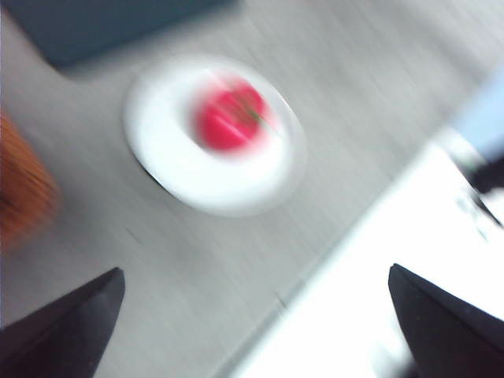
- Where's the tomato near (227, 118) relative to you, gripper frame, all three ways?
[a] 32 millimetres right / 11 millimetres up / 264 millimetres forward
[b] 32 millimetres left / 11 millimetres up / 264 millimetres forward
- [b] 32 millimetres left / 11 millimetres up / 264 millimetres forward
